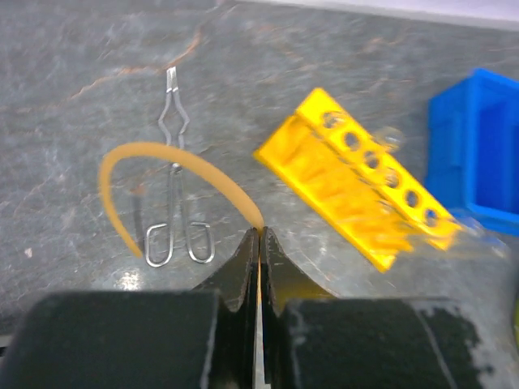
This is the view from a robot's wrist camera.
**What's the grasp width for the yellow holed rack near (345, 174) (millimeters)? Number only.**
115

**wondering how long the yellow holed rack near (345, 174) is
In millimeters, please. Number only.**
208

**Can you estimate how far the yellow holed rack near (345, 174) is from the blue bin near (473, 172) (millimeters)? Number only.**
168

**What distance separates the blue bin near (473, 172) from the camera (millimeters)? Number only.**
392

